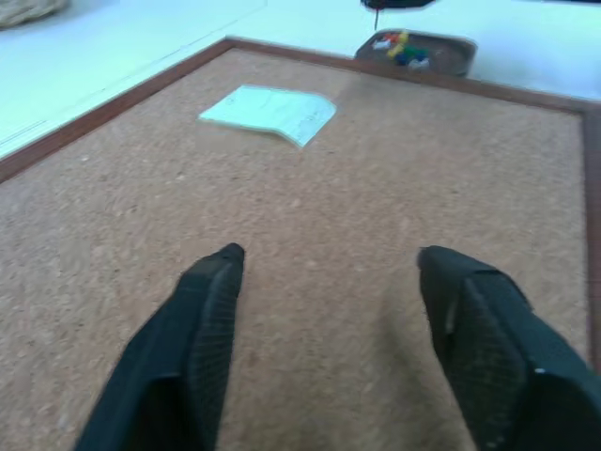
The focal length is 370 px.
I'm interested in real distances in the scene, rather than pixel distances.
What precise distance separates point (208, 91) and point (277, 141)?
0.083 meters

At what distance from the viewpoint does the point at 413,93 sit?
24.8 cm

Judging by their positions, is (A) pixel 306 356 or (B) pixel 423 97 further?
(B) pixel 423 97

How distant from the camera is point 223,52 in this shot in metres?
0.302

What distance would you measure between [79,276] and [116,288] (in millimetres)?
18

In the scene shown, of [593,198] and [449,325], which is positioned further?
[593,198]

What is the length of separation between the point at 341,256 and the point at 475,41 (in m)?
0.267

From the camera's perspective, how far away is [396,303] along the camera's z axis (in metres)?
0.130

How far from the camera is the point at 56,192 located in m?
0.177

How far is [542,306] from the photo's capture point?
0.128 meters

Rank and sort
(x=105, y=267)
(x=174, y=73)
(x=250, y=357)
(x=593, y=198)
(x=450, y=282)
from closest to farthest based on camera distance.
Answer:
(x=450, y=282) < (x=250, y=357) < (x=105, y=267) < (x=593, y=198) < (x=174, y=73)

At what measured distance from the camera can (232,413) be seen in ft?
0.343

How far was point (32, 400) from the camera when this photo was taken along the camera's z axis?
108 mm

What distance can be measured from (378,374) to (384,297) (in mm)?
29

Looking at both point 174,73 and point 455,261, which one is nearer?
point 455,261

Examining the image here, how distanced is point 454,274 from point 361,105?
178 millimetres

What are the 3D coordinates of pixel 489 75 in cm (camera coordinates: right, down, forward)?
(13.9, -11.2, 26.8)

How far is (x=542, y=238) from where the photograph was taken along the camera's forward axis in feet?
0.497

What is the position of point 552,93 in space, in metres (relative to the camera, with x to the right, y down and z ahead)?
(0.165, -0.088, 0.238)

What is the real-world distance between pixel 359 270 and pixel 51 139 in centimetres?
19.0

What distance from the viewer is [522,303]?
6.8cm

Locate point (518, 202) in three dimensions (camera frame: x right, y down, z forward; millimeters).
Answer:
(100, -12, 167)

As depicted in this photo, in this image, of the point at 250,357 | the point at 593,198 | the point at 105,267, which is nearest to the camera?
the point at 250,357
